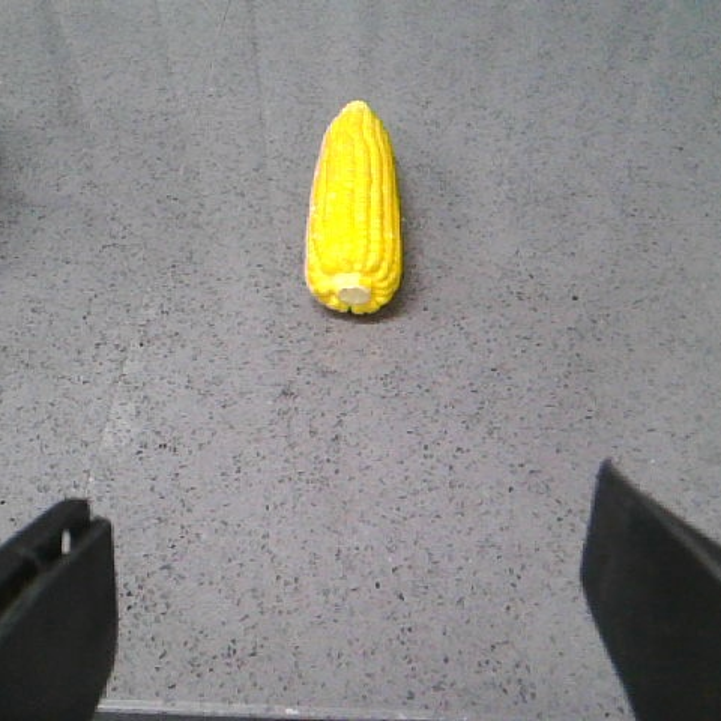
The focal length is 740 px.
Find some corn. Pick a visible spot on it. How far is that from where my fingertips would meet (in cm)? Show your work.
Where the fingertips would meet: at (349, 546), depth ≈ 11.7 cm
Corn: at (353, 233), depth ≈ 37.8 cm
Ahead = object depth − fingertip depth = 37.8 − 11.7 = 26.1 cm
Right of the fingertips ≈ 0.9 cm
Down from the fingertips ≈ -8.8 cm
Straight-line distance = √(ahead² + right² + down²) = √(26.1² + 0.9² + (-8.8)²) = 27.6 cm
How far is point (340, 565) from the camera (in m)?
0.304
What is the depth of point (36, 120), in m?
0.526
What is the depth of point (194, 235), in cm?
44.3
